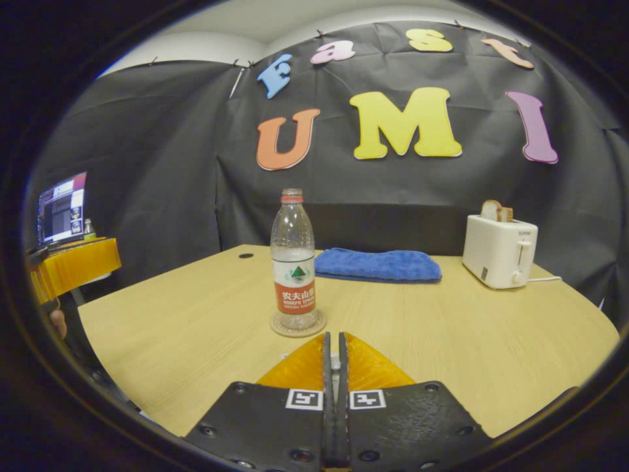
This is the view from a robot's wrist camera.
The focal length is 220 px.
How far would I have to move to get from the spot at x=468, y=200 to the table at pixel x=479, y=347 in a straight line? -> 47.7cm
How far off is the spot at x=420, y=292 from the spot at x=333, y=286? -> 19.2cm
Does the table at pixel x=479, y=347 lie farther from the camera than the spot at x=296, y=360? Return a boolean. -> true
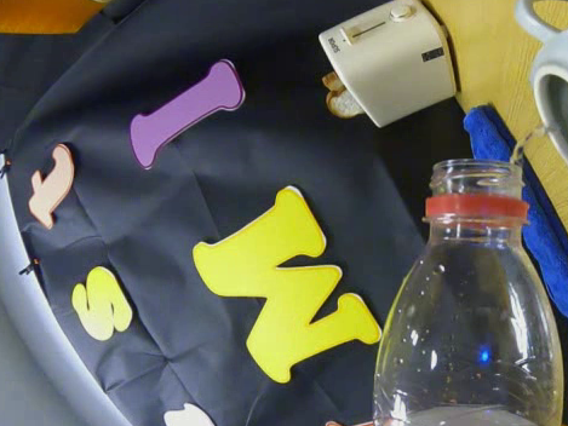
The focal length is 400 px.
How far would I have to move to get from the spot at x=460, y=278 to the spot at x=384, y=384 in a straight line? -> 3.8cm
How far off is the spot at x=258, y=56 from the spot at x=408, y=58? -> 40.8cm
Does the spot at x=211, y=248 lie farther from the camera than the spot at x=460, y=278? Return a boolean. -> true
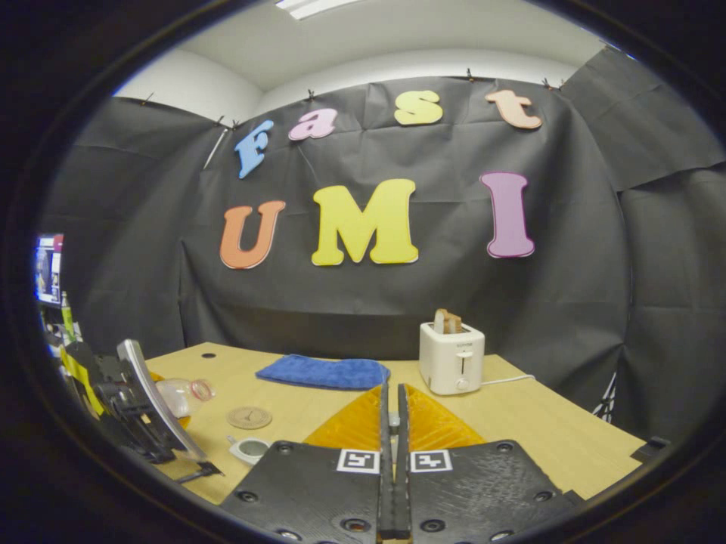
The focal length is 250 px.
How far would I have to move to get from the toaster at pixel x=451, y=357 to the cloth at pixel x=324, y=372 in a straight line? -> 34.2cm
How far off is the coaster at pixel x=249, y=417 from the spot at x=306, y=261? -> 57.6cm
Does the toaster at pixel x=451, y=357 lie farther from the camera than the spot at x=414, y=205? Return a boolean. -> false
